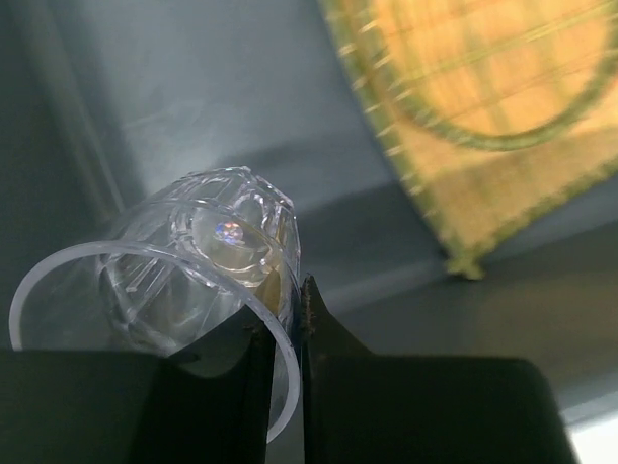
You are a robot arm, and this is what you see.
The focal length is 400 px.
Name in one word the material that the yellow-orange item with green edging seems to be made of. fabric
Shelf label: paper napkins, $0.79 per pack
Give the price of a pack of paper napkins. $0.79 per pack
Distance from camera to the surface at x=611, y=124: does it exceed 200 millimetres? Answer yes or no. Yes
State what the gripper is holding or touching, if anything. a clear cup
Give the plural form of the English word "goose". geese
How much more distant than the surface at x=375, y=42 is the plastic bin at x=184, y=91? 38 millimetres
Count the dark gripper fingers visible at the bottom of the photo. two
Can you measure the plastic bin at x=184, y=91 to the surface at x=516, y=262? 246 millimetres
